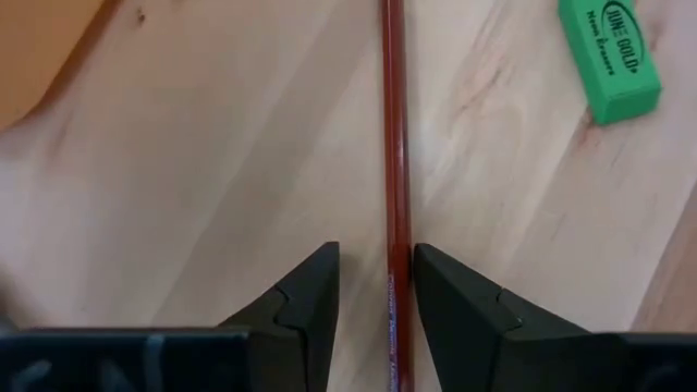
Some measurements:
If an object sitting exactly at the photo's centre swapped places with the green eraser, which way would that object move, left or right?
right
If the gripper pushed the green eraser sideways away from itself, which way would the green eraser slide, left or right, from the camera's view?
right
